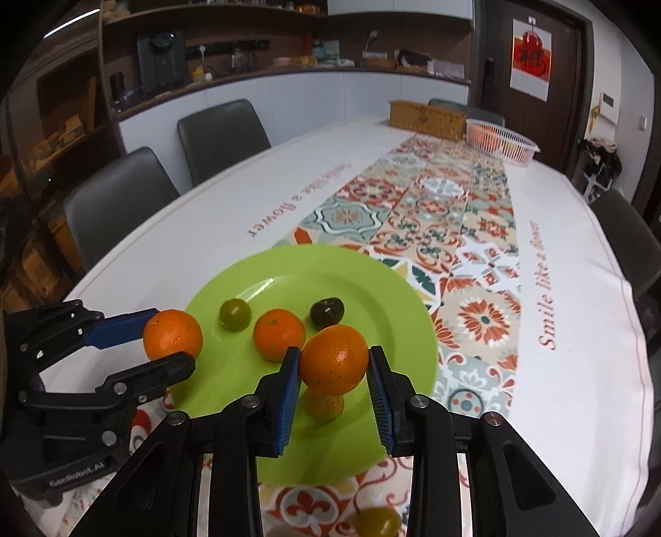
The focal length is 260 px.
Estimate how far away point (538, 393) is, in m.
0.158
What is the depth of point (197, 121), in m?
0.721
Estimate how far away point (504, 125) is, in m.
0.748
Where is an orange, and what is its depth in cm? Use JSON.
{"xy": [172, 335], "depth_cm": 12.3}
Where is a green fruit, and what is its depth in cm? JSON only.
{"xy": [234, 314], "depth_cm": 20.2}
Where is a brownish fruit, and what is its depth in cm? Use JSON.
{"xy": [326, 407], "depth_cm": 15.0}
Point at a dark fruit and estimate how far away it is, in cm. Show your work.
Position in the image: (327, 311)
Edges: (310, 318), (344, 306)
Span in pixels = sqrt((344 - 310)**2 + (318 - 306)**2) = 36 px
True span ~ 2.9 cm
Depth = focal length * true span / span in pixels = 260 * 2.9 / 36 = 20.9 cm
